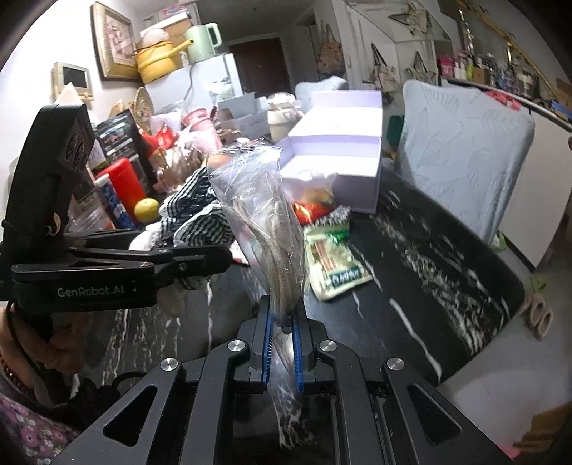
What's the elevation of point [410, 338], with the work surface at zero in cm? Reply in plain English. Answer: Its height is 0 centimetres.
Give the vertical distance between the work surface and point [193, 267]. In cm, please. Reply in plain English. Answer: It's 10 centimetres up.
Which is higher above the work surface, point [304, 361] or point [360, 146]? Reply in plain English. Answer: Point [304, 361] is higher.
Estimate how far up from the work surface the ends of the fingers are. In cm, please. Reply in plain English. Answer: The drop is 7 centimetres.
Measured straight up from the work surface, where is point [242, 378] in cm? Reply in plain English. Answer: It's 11 centimetres up.
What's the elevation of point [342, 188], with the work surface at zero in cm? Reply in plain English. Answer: It's 3 centimetres up.
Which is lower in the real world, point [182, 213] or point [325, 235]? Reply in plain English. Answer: It's point [325, 235].
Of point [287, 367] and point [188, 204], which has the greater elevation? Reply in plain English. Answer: It's point [188, 204].
